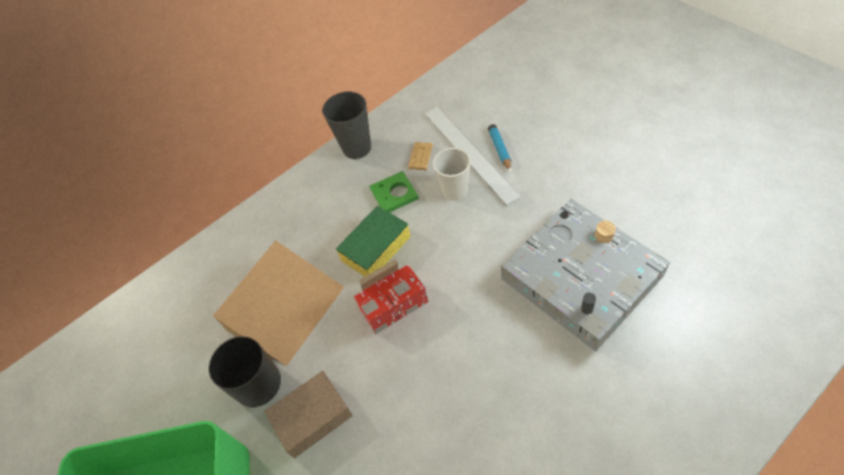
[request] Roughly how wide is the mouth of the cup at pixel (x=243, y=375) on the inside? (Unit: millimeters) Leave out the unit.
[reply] 78
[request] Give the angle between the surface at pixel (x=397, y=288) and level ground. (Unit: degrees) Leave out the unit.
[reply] 0
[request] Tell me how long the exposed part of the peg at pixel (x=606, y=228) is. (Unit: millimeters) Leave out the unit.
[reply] 22
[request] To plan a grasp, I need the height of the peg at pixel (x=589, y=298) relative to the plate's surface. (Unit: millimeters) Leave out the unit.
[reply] 34
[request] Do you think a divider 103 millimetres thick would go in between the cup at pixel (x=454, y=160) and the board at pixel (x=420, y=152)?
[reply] Nope
